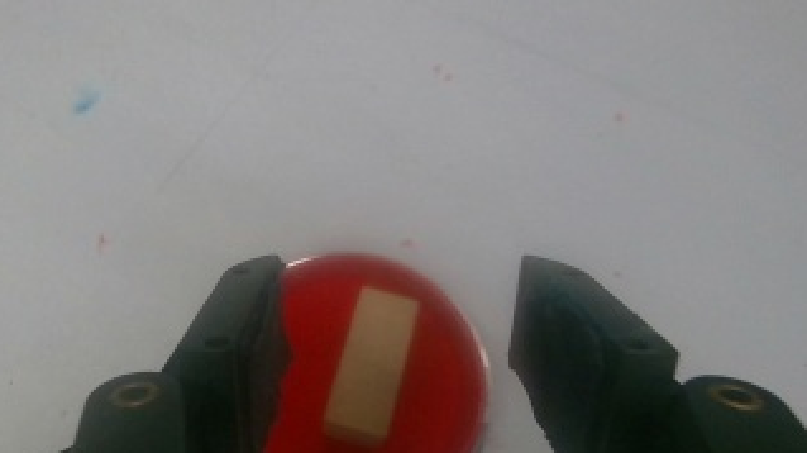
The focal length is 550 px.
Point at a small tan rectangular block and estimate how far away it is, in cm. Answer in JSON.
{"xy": [370, 365], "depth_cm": 13.1}
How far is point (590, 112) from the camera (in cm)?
22.0
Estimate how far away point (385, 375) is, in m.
0.13
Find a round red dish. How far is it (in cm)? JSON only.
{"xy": [443, 396], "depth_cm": 15.1}
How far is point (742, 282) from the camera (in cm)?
19.3
